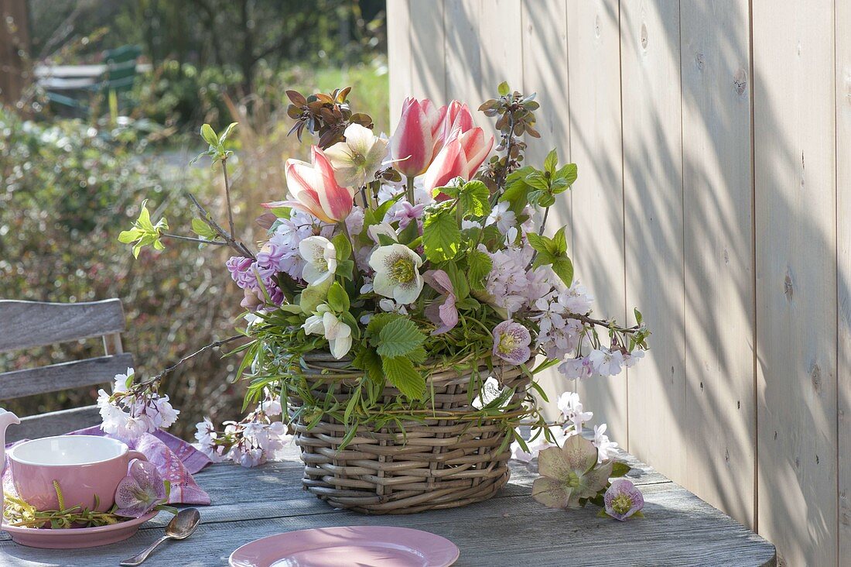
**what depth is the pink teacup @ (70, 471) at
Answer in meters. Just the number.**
1.22

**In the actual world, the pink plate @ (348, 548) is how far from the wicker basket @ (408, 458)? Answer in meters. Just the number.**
0.11

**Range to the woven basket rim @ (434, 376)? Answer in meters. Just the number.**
1.23

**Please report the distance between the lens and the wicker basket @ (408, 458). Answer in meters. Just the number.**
1.26

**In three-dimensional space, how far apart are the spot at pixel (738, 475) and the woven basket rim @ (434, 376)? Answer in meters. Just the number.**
0.30

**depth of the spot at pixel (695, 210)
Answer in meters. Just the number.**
1.34

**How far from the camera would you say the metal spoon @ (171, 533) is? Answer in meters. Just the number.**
1.23

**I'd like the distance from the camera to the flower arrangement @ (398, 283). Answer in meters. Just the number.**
1.19

